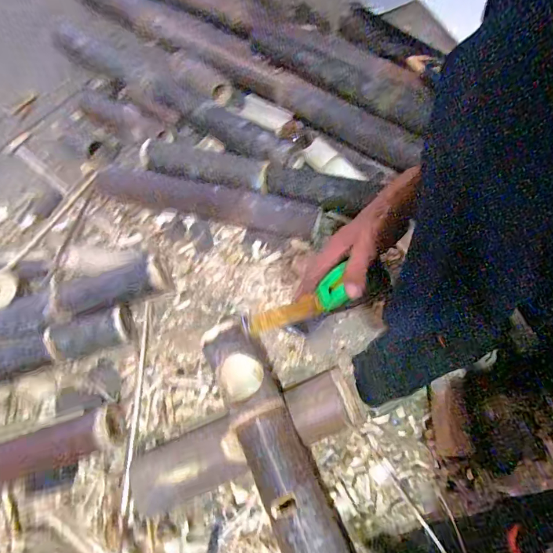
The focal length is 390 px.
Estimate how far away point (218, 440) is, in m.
0.518
